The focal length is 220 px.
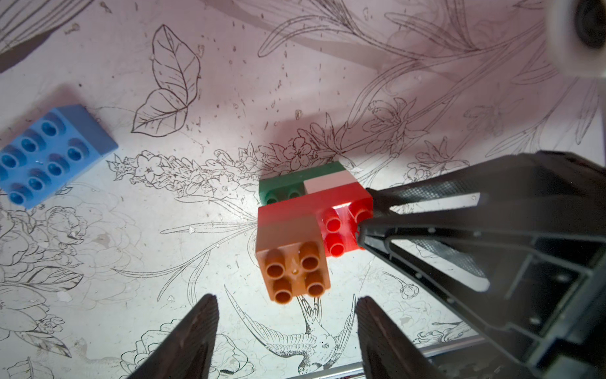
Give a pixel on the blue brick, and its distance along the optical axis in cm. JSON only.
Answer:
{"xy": [48, 153], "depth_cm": 12.0}

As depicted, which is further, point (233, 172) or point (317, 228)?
point (233, 172)

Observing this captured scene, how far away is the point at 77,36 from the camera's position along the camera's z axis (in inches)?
4.59

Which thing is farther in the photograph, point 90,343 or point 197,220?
point 90,343

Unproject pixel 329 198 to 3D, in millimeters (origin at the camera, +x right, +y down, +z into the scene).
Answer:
(15, 5, 127)

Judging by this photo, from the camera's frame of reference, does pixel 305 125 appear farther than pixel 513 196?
Yes

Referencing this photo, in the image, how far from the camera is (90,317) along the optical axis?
0.642 ft

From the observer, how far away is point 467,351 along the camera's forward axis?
29.7cm

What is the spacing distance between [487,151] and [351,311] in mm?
190

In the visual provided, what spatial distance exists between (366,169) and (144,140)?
0.535 feet

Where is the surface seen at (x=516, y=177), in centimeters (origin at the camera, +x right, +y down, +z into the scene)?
(10.5, -0.6, 11.6)

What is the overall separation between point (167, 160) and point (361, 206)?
0.14 m

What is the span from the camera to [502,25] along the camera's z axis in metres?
0.15

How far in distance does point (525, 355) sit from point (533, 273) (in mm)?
33

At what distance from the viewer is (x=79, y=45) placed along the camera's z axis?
118 mm

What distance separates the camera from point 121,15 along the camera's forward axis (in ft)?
0.38

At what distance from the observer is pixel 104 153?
5.11 inches

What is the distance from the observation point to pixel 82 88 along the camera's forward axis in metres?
0.13
